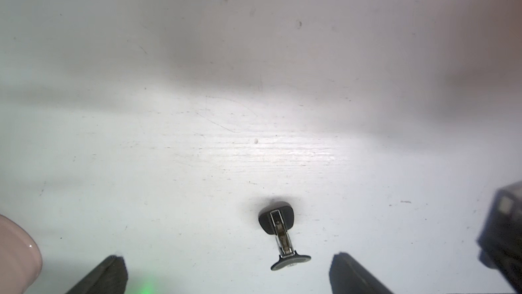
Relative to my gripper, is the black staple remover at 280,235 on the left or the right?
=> right
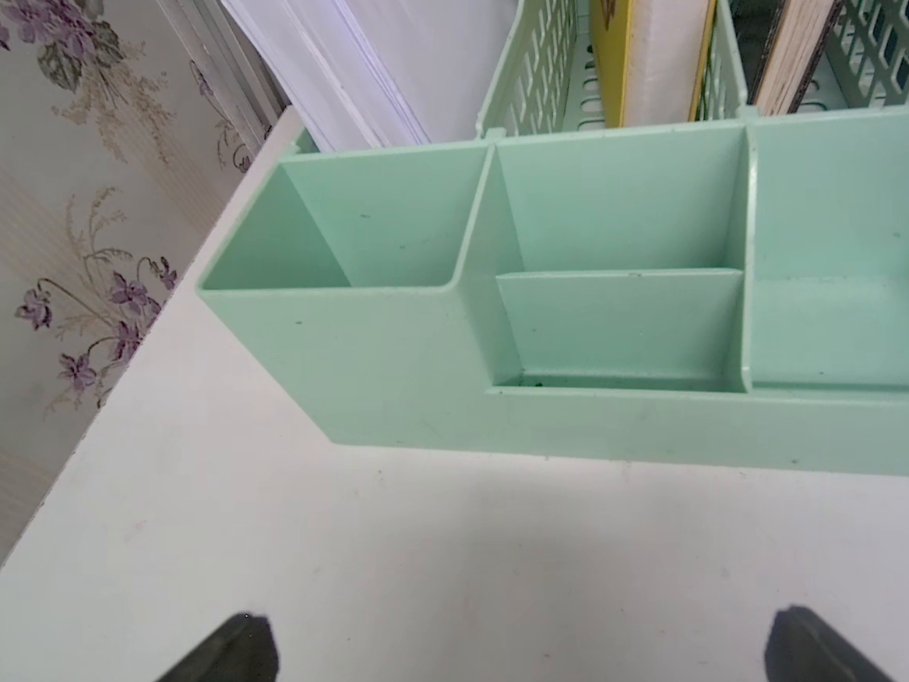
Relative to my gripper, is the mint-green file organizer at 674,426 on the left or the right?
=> right
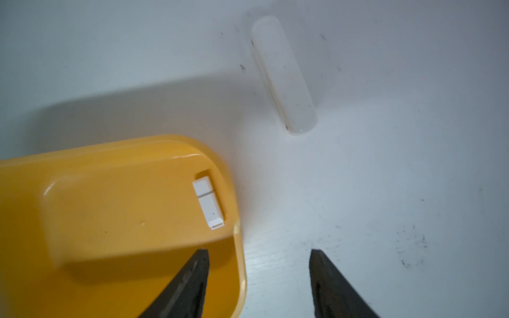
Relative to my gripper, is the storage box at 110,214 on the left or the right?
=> left
